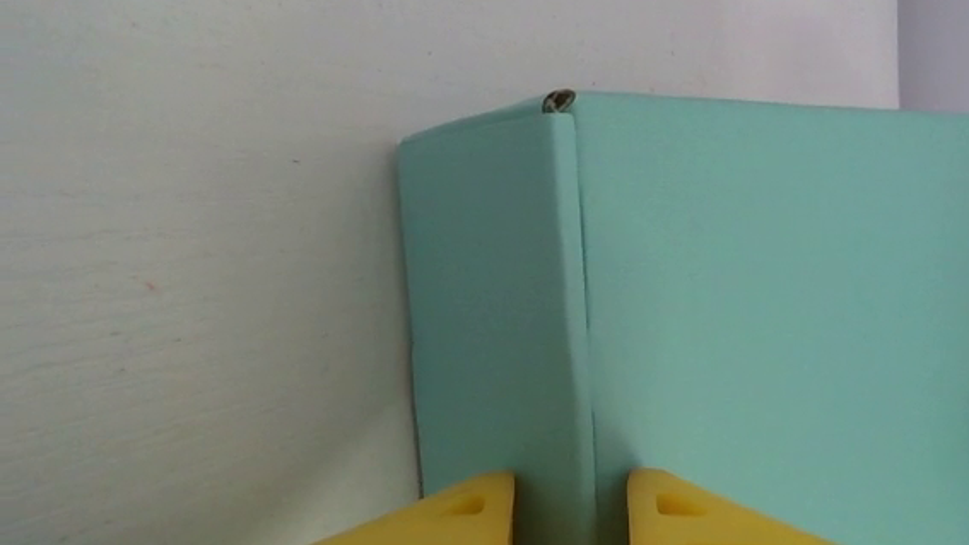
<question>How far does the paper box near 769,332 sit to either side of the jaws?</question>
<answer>My estimate is 3.2 cm right.</answer>
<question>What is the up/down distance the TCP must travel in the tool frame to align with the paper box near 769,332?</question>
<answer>Shift 1.9 cm up to line up.</answer>
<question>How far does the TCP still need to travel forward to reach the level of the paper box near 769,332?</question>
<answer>1.7 cm or so.</answer>
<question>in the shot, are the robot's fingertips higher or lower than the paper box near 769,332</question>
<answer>In the shot, the robot's fingertips appear lower than the paper box near 769,332.</answer>
